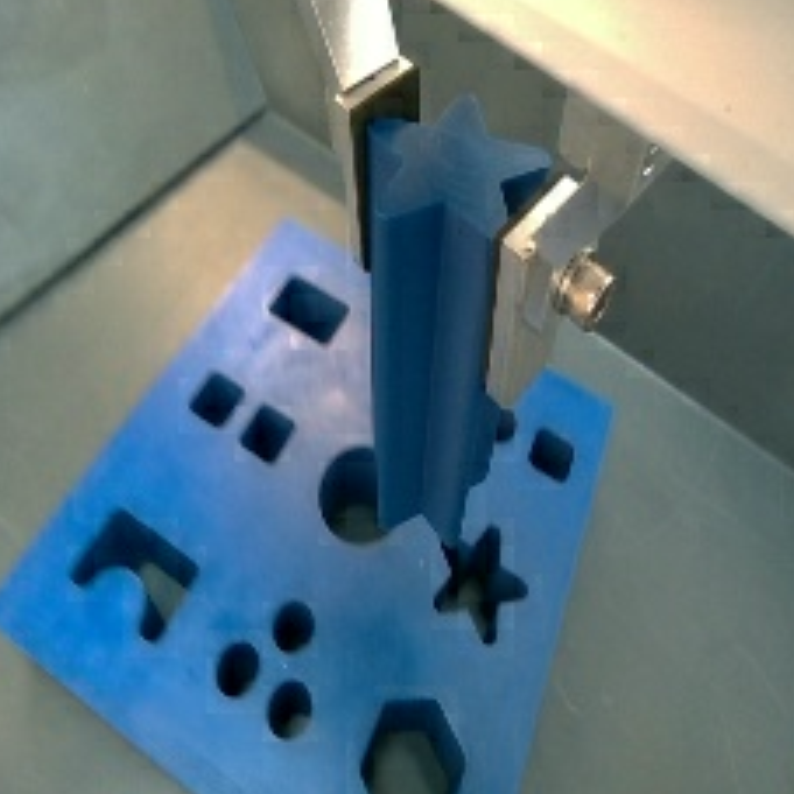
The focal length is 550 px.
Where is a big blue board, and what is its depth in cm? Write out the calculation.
Location: (222, 585)
Edges: (140, 406), (537, 704)
Span in the image = √((537 − 140)² + (704 − 406)²) = 496 px
Actual span ≈ 22.6 cm
Distance = focal length × actual span / span in the image = 550 × 22.6 / 496 = 25.1 cm
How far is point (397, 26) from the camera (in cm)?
40.1
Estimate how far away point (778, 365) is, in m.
0.354
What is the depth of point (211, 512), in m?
0.263
